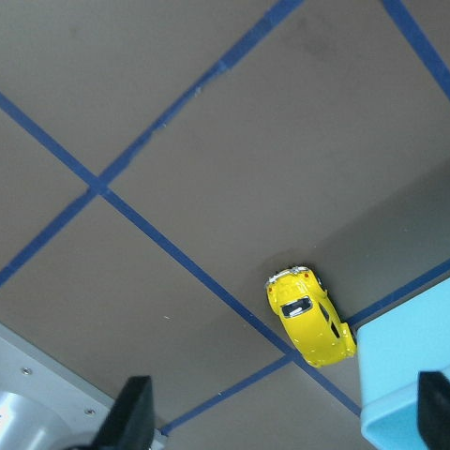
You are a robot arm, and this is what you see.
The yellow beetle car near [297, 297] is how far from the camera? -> Roughly 35.0 centimetres from the viewpoint.
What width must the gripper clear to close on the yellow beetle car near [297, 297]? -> 4.3 centimetres wide.
